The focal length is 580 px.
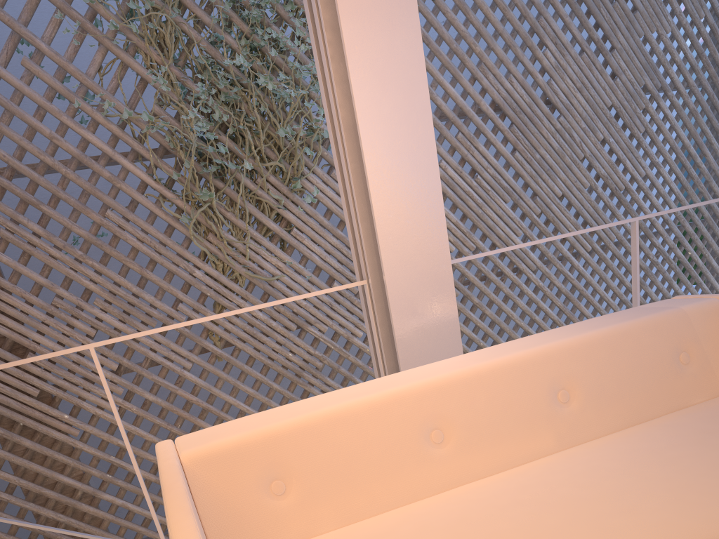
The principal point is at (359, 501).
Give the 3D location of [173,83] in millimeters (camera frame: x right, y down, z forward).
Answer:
(-720, -1615, 2232)

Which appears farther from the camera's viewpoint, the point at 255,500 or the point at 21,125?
the point at 21,125

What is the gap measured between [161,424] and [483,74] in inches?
89.4

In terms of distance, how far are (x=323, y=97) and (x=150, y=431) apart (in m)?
1.74

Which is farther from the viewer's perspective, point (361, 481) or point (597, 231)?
point (597, 231)

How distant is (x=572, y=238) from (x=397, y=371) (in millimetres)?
2550

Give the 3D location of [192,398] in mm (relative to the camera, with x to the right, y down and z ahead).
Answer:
(-738, -453, 2548)

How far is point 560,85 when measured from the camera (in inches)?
117

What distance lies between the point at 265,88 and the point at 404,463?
2.33 metres

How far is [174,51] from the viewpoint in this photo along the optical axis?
87.2 inches

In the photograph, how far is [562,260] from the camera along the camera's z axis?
3.35 m

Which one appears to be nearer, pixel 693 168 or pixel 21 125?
pixel 21 125

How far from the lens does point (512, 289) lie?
127 inches

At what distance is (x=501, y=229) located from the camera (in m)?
3.04

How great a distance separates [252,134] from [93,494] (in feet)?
5.38

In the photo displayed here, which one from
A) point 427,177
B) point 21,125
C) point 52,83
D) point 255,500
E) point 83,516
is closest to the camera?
point 255,500

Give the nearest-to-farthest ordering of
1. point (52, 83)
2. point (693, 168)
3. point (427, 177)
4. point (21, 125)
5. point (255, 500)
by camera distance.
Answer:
point (255, 500) < point (427, 177) < point (52, 83) < point (21, 125) < point (693, 168)

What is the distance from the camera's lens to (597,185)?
10.6ft

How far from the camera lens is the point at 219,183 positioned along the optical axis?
2.37m

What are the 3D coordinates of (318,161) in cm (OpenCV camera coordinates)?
(-18, -152, 258)

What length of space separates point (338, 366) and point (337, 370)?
2 cm

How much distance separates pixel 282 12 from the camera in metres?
2.32

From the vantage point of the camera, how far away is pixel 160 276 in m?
3.66
